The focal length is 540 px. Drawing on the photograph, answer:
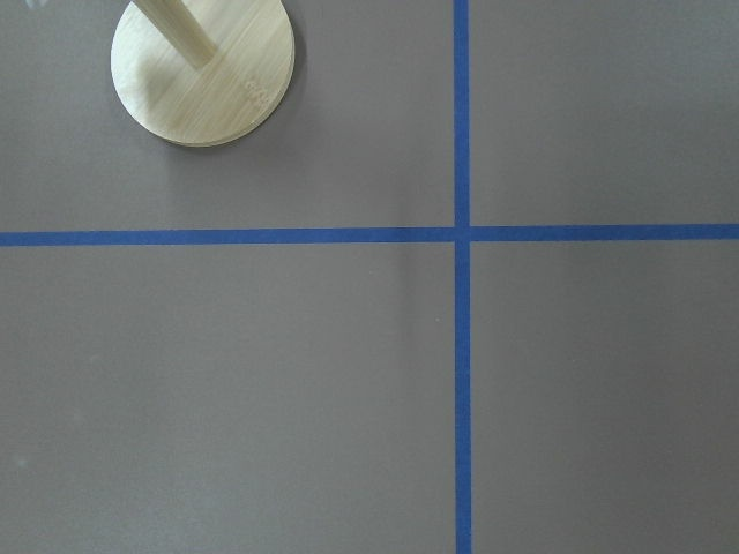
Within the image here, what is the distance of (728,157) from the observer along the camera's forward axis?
1.122 ft

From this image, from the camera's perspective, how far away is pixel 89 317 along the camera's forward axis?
0.379m

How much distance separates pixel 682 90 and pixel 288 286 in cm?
29.0

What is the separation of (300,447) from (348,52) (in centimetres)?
27.1

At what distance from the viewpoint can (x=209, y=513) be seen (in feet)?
1.191

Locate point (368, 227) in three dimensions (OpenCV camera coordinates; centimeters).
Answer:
(0.0, -3.5, 36.3)

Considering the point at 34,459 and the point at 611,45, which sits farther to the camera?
the point at 34,459

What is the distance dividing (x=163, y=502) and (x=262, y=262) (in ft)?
0.584

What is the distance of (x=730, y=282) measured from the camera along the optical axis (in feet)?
1.109

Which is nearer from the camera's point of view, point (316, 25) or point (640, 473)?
point (640, 473)

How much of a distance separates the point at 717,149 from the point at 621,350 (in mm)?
143

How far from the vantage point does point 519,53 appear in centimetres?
35.9

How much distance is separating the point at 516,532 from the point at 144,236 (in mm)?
320

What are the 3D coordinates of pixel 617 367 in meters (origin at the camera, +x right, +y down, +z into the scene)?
(0.158, 0.056, 0.342)

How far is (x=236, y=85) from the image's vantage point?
0.364 m

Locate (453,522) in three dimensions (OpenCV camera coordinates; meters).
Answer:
(0.054, 0.157, 0.347)

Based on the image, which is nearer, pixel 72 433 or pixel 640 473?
pixel 640 473

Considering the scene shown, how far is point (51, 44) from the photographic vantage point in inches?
15.47

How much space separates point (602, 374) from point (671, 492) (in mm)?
84

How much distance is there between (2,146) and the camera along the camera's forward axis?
0.392 meters

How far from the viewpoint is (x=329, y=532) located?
354 mm
